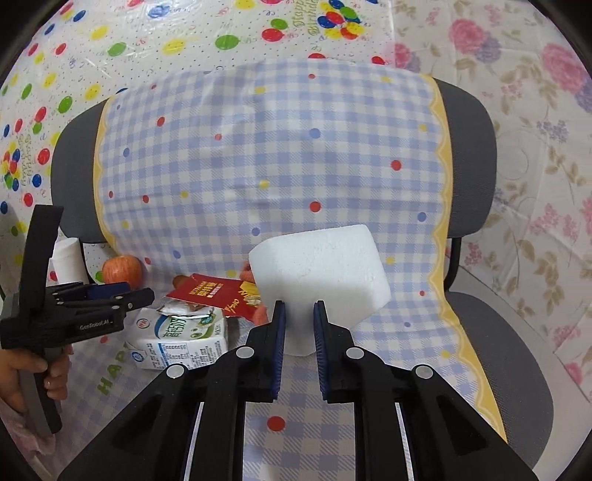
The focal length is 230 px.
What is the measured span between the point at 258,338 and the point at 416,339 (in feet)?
0.785

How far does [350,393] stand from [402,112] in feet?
1.122

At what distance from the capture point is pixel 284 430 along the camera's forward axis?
15.1cm

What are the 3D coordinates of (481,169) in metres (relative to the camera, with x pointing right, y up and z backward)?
(0.298, 0.134, -0.263)

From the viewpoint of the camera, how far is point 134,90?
236 mm

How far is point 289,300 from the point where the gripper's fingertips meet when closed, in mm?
12

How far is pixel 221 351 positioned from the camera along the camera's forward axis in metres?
0.195

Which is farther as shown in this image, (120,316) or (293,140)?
(293,140)

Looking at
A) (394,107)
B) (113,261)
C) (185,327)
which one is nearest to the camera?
(185,327)

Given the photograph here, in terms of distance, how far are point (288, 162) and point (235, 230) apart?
0.119 meters

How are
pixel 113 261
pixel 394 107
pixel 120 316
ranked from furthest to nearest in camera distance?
1. pixel 113 261
2. pixel 394 107
3. pixel 120 316

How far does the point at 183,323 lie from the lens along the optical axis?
216mm

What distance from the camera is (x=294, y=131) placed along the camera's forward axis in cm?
27.0

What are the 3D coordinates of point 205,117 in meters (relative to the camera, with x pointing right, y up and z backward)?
(-0.125, 0.182, -0.251)

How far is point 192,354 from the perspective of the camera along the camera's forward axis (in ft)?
0.611

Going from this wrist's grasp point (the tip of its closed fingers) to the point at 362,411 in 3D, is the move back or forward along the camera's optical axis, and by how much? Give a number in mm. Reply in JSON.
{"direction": "back", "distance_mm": 79}

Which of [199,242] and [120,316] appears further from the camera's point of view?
[199,242]

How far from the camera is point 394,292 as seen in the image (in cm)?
32.2

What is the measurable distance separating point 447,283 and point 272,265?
0.367 m

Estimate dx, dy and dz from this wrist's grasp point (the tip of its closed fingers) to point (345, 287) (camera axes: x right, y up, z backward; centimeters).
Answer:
(3.1, 1.2, -2.3)

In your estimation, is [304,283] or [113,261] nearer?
[304,283]

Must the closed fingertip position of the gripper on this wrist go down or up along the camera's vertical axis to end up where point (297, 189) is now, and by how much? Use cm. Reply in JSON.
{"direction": "up", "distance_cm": 11.9}

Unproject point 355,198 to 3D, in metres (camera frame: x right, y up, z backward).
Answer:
(0.077, 0.074, -0.298)

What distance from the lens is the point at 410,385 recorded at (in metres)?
0.062

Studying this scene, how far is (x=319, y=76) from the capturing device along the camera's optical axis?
0.831 feet

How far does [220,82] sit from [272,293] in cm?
29.4

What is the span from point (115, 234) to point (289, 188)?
31.7 cm
